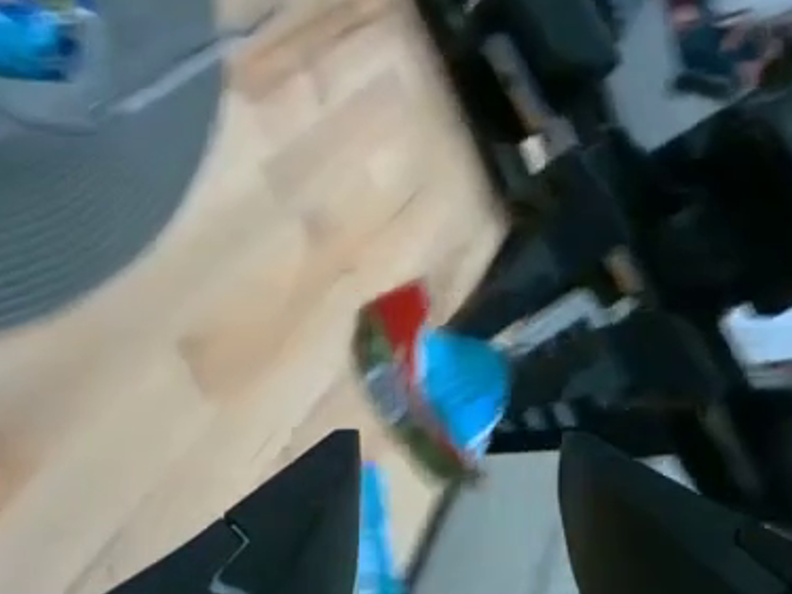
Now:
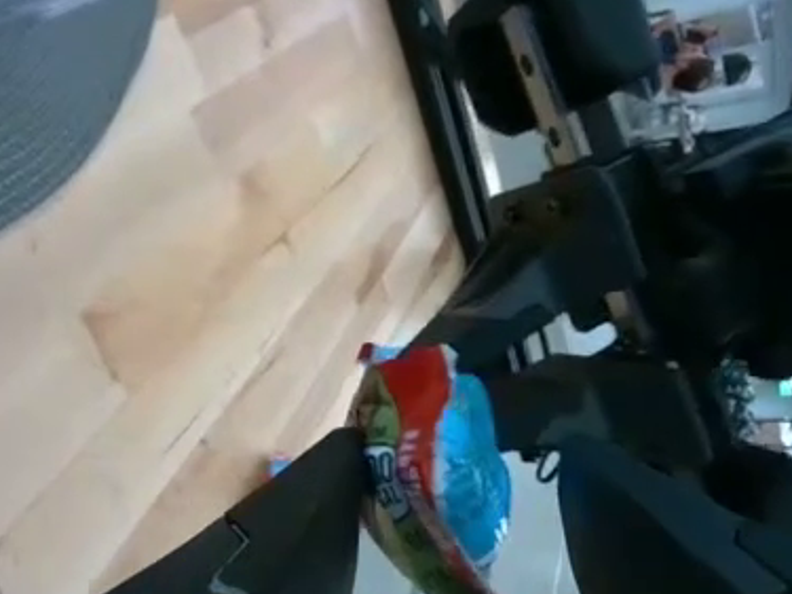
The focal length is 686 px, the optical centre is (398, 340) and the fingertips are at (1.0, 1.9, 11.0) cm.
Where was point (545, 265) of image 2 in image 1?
[545, 240]
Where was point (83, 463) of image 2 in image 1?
[184, 467]
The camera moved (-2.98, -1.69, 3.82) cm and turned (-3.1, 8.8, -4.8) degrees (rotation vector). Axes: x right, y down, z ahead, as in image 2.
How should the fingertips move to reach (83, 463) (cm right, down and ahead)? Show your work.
In image 1: (184, 467)
Lens distortion: small
Corrected for the turn = (184, 467) rotated by (3.1, -8.8, 4.8) degrees = (55, 412)
Disparity in y = 412 - 463 = -51 px
Pixels from centre = 412 - 340 = 72 px
Depth = (focal length × move down - pixels from centre × move ahead) / disparity = (686 × (-1.69) - 72 × 3.82) / (-51) = (-1159.34 - 275.04) / (-51) = -1434.38 / (-51) = 28.1 cm
Right of the camera ≈ -13.1 cm
Down from the camera ≈ 5.1 cm
From the fingertips = (right, down, depth) - fingertips = (-13.1, 5.1, 28.1) - (1.0, 1.9, 11.0) = (-14.1, 3.2, 17.1) cm
Is that point where the fingertips would close? no
